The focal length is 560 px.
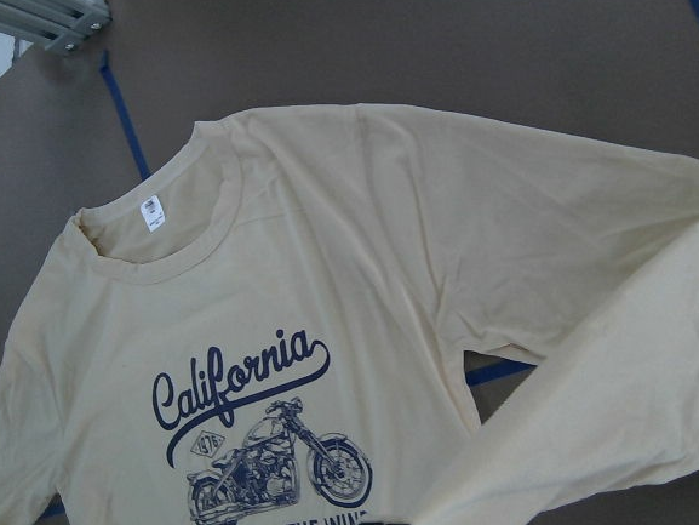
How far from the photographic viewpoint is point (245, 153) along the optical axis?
428 millimetres

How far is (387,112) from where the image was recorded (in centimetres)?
38.5

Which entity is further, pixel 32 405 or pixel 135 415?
pixel 32 405

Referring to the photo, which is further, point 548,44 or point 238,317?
point 238,317

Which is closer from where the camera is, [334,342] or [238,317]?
[334,342]

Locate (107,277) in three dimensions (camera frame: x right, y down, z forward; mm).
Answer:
(-214, 13, 490)

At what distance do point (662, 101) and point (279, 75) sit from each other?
253 millimetres

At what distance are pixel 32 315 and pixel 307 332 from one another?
29.3 centimetres

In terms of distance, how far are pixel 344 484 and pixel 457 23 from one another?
1.076 feet

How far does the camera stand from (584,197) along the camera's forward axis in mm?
344

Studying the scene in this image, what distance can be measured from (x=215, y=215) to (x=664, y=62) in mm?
321

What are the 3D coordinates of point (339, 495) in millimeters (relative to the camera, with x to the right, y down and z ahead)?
(-7, 170, 412)

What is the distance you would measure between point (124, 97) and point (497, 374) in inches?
14.63

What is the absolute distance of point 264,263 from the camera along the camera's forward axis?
429 millimetres

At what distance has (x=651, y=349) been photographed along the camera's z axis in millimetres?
263

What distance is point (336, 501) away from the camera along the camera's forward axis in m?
0.41

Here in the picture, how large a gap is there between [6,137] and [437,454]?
19.00 inches

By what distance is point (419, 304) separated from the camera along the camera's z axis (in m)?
0.38

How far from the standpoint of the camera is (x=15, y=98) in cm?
51.8

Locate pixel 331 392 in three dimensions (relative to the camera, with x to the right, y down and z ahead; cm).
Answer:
(-1.3, 9.4, 40.9)

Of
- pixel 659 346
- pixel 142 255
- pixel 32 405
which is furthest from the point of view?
pixel 32 405

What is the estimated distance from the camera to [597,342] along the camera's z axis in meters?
0.24

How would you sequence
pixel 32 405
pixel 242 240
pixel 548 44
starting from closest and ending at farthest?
pixel 548 44 < pixel 242 240 < pixel 32 405
